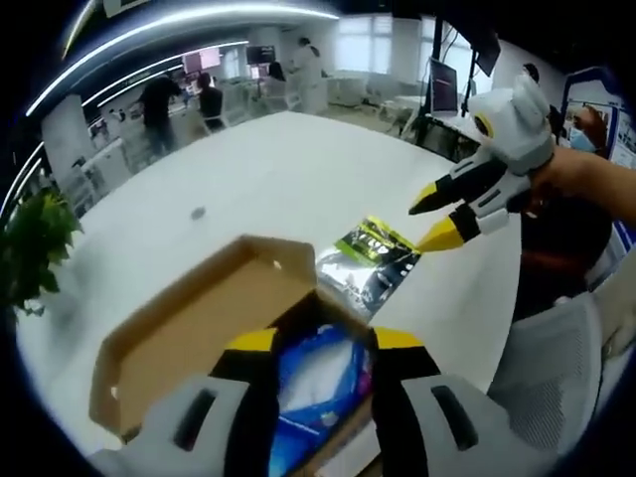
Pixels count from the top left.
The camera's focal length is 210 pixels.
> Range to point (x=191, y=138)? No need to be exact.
215cm
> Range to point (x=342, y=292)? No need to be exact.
28cm
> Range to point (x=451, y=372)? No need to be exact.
19cm
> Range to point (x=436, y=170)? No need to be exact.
54cm
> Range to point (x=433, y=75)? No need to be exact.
52cm
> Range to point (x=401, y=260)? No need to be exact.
32cm
